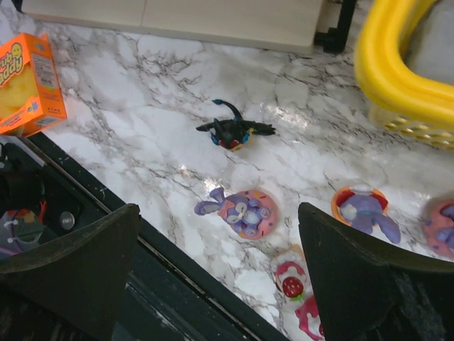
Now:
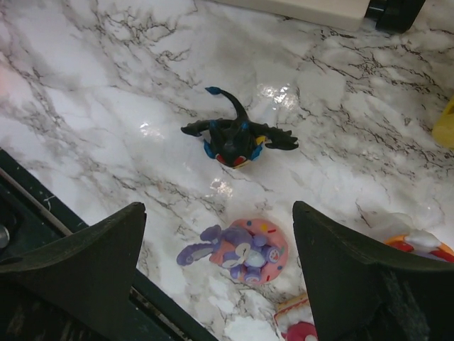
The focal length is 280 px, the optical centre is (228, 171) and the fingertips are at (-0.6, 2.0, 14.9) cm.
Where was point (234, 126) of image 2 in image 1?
[230, 122]
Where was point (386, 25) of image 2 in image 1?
[329, 48]
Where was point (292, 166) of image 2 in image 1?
[276, 151]
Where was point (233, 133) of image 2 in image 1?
[229, 125]
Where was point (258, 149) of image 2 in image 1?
[246, 135]
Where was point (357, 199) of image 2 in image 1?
[324, 170]
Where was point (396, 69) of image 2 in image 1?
[341, 77]
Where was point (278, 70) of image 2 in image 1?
[261, 85]
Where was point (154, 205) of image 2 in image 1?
[179, 188]
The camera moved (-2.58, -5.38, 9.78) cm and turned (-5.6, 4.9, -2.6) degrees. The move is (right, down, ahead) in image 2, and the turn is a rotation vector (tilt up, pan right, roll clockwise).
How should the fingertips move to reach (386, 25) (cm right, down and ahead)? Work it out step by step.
Match in image 1: (329, 48)
Lens distortion: small
Corrected for the turn = (329, 48) rotated by (5.6, -4.9, 2.6) degrees = (313, 22)
Parallax in x = 313 - 386 = -73 px
Pixels from centre = 313 - 228 = 85 px
Depth = (focal length * move right - pixels from centre * move ahead) / parallax = (280 * (-2.58) - 85 * 9.78) / (-73) = (-722.4 - 831.3) / (-73) = -1553.7 / (-73) = 21.3 cm
Right of the camera: about 12.2 cm
Down from the camera: about -11.4 cm
Offset = (right, down, depth) - fingertips = (12.2, -11.4, 21.3) - (-0.6, 2.0, 14.9) = (12.8, -13.4, 6.4) cm
Would closing now pinch that exact spot? no
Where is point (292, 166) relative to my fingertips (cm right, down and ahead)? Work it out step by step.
Match in image 1: (276, 151)
Lens distortion: small
Corrected for the turn = (276, 151) rotated by (5.6, -4.9, 2.6) degrees = (254, 125)
Parallax in y = 125 - 166 = -41 px
Pixels from centre = 125 - 171 = -46 px
Depth = (focal length * move down - pixels from centre * move ahead) / parallax = (280 * (-5.38) - (-46) * 9.78) / (-41) = (-1506.4 - (-449.88)) / (-41) = -1056.52 / (-41) = 25.8 cm
Right of the camera = (x - centre x) * depth / focal length = (292 - 228) * 25.8 / 280 = 5.9 cm
Down from the camera = (y - centre y) * depth / focal length = (166 - 171) * 25.8 / 280 = -0.5 cm
Offset = (right, down, depth) - fingertips = (5.9, -0.5, 25.8) - (-0.6, 2.0, 14.9) = (6.5, -2.5, 10.9) cm
Would closing now pinch that exact spot? no
